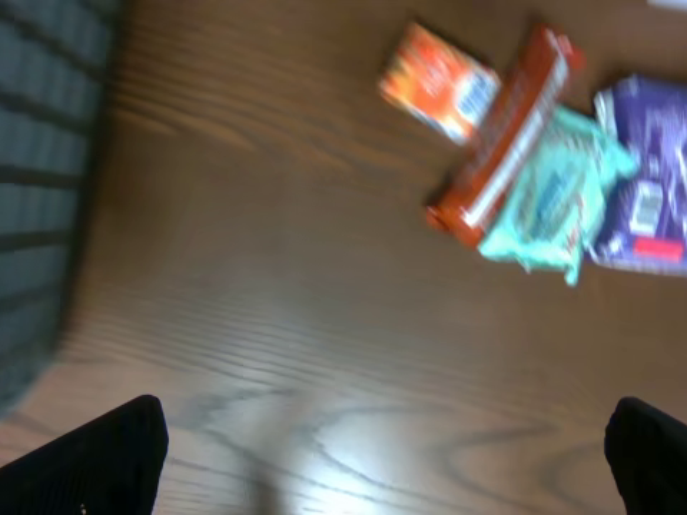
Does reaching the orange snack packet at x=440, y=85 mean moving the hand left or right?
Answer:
right
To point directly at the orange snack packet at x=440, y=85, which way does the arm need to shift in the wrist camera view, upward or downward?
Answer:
up
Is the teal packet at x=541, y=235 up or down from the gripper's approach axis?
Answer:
down
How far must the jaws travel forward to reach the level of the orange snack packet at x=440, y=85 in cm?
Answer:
28.9 centimetres
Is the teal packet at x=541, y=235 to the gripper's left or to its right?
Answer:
right
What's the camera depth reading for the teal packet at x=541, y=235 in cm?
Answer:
34.8 centimetres
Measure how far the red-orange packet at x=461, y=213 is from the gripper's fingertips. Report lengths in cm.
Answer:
27.2 centimetres
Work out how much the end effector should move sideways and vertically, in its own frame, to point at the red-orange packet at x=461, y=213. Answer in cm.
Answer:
5.9 centimetres to the right; 5.3 centimetres down
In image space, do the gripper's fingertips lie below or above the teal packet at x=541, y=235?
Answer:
below
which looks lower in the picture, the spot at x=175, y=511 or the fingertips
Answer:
the spot at x=175, y=511
